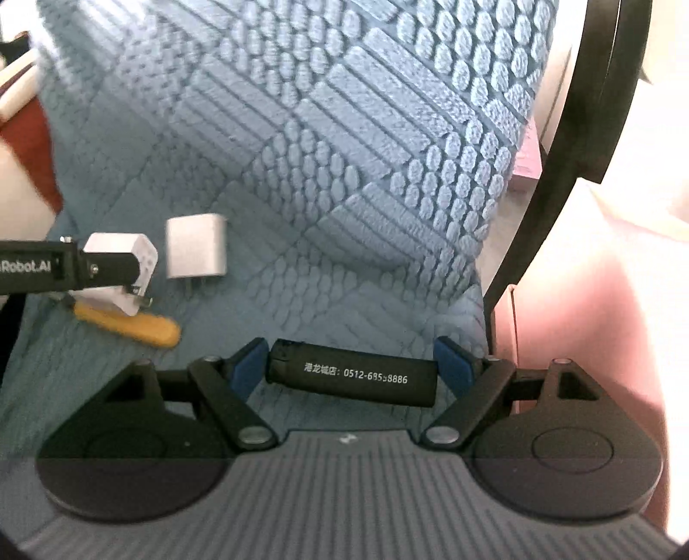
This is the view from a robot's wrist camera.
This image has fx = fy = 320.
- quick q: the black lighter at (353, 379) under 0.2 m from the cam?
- Yep
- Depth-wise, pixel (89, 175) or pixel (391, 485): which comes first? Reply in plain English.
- Closer: pixel (391, 485)
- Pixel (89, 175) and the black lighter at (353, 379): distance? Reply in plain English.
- Estimated: 0.272 m.
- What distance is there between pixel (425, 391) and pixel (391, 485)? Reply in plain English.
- I'd say 0.071 m.
